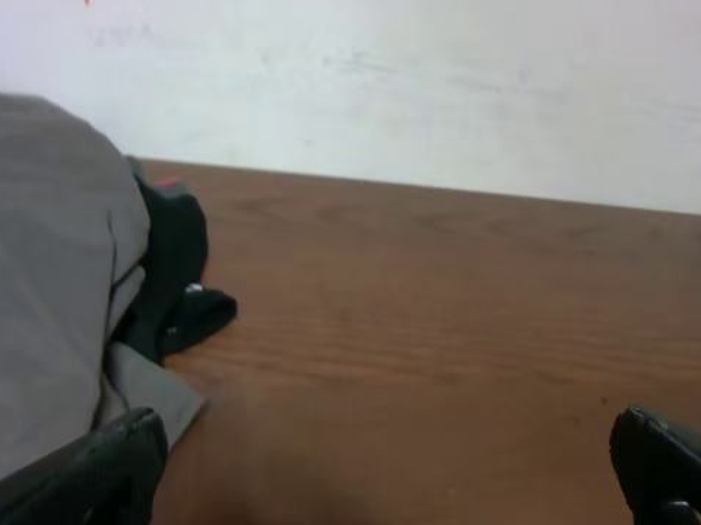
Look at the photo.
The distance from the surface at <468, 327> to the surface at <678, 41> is 47.6cm.
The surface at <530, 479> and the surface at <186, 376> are 22.8cm apart.
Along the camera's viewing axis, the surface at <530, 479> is 28.2cm out.
